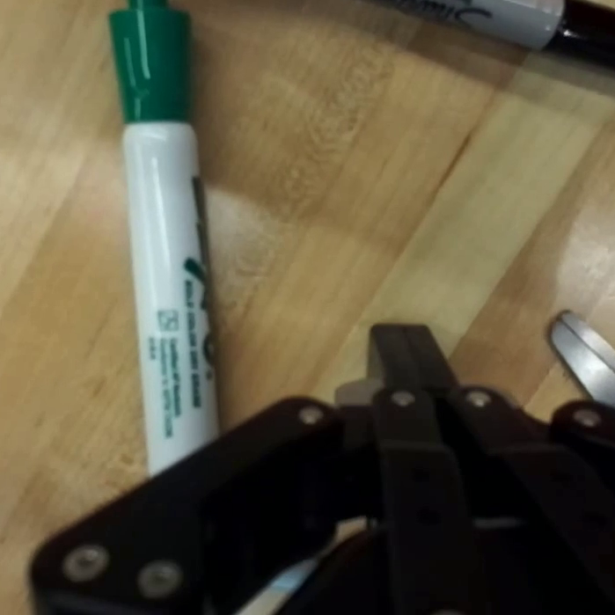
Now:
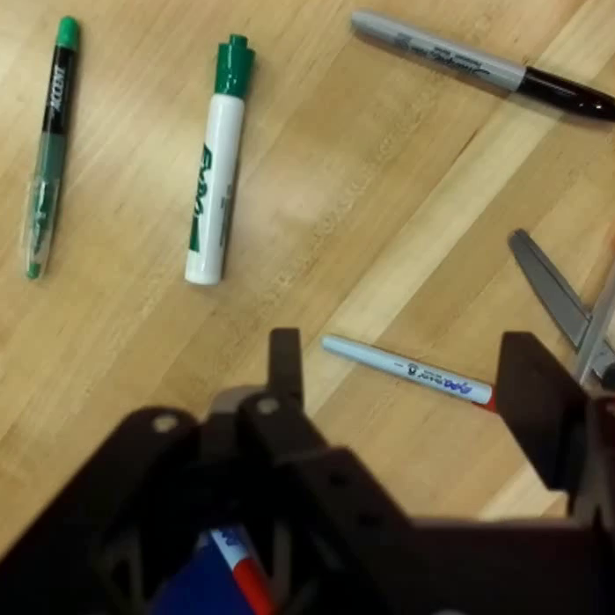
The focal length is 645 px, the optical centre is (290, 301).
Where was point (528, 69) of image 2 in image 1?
[565, 0]
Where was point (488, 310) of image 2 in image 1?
hidden
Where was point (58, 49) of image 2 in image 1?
out of view
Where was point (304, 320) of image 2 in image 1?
hidden
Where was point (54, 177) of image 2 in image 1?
out of view
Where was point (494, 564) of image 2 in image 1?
on the gripper
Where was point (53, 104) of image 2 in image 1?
out of view
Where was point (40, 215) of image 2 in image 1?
out of view
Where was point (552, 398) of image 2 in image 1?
on the gripper
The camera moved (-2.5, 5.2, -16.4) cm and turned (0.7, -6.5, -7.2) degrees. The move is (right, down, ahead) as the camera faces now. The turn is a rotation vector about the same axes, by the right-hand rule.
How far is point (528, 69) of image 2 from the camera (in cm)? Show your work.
In image 1: (565, 0)
Lens distortion: small
Corrected for the turn = (565, 0) rotated by (-0.7, 6.5, 7.2) degrees = (692, 35)
Parallax in x = 692 - 528 = 164 px
Pixels from centre = 692 - 290 = 402 px
Depth = (focal length * move right - pixels from centre * move ahead) / parallax = (645 * (-2.5) - 402 * (-16.4)) / 164 = (-1612.5 - (-6592.8)) / 164 = 4980.3 / 164 = 30.4 cm
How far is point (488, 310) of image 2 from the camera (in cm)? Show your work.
In image 1: hidden, so can't triangulate
Depth ~ 33.4 cm
